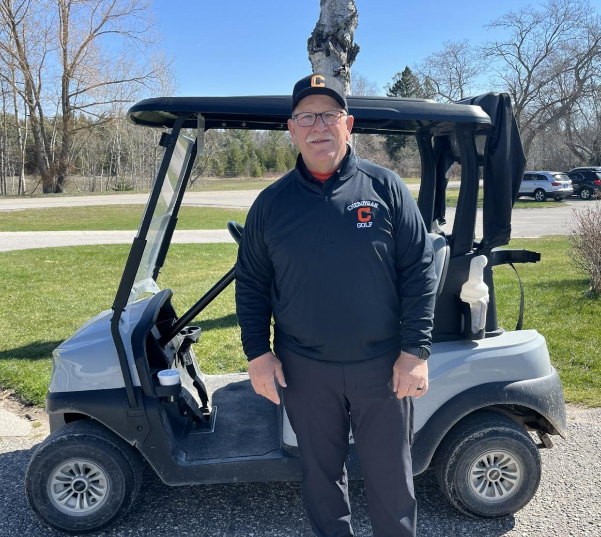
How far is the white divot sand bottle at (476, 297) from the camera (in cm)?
245.5
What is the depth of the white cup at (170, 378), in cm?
240.4
